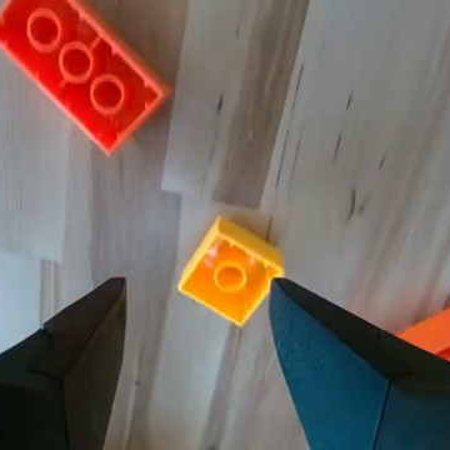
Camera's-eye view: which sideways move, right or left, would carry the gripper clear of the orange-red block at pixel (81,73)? Right.
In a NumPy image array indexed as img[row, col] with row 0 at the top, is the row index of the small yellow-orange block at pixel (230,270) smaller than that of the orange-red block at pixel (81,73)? No.
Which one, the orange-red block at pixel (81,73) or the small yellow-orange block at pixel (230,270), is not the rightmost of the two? The orange-red block.
